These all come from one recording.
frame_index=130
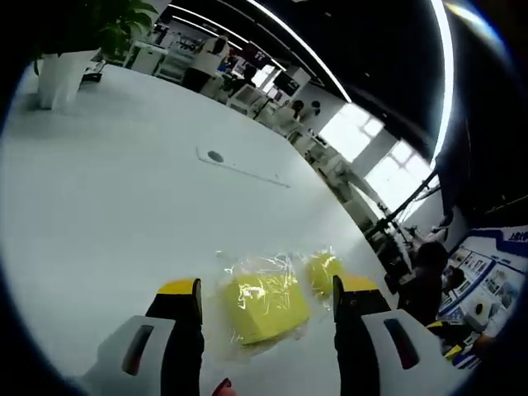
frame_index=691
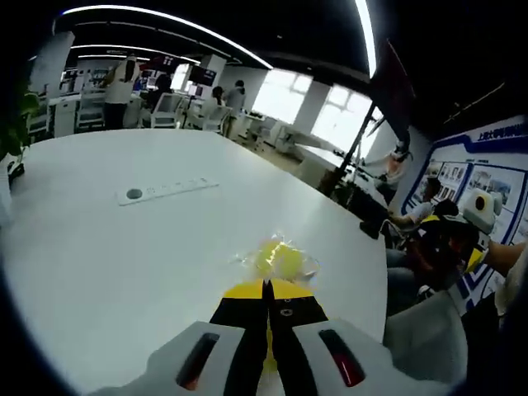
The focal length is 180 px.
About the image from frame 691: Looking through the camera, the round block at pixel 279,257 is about 0.286 metres away.
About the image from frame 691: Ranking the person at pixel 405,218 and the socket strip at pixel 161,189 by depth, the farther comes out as the person.
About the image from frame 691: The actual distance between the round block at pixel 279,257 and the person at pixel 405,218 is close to 1.672 metres.
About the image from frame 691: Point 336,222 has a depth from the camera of 0.589 metres.
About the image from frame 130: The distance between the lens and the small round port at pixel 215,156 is 0.389 metres.
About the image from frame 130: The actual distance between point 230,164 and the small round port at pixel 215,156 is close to 0.041 metres.
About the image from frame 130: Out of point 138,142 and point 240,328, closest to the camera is point 240,328.
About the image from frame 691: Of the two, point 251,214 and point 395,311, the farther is point 395,311.
